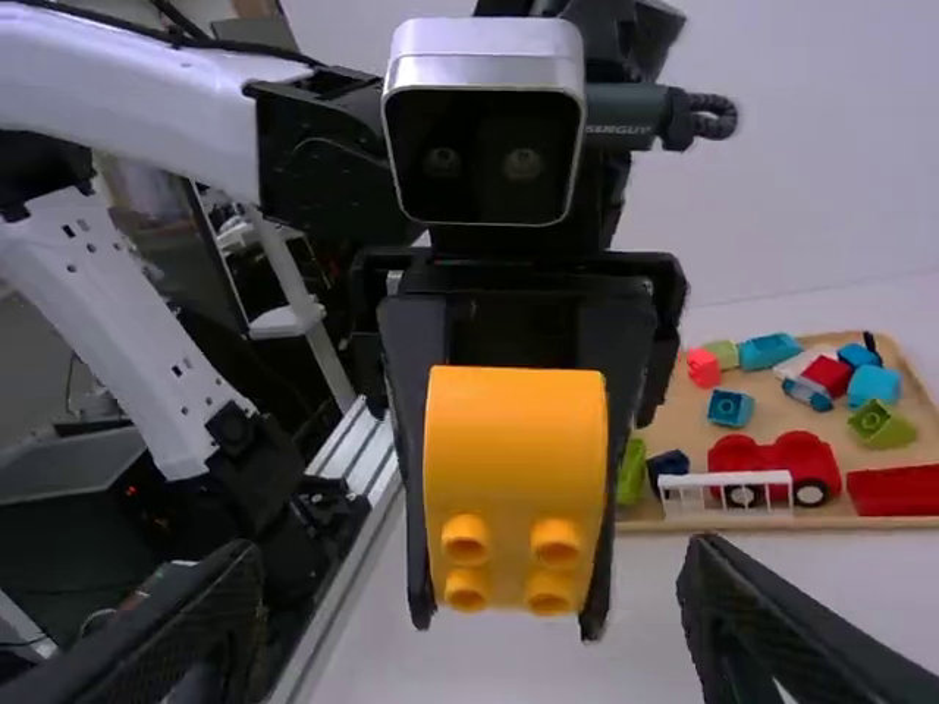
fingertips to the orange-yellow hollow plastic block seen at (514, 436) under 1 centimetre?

no

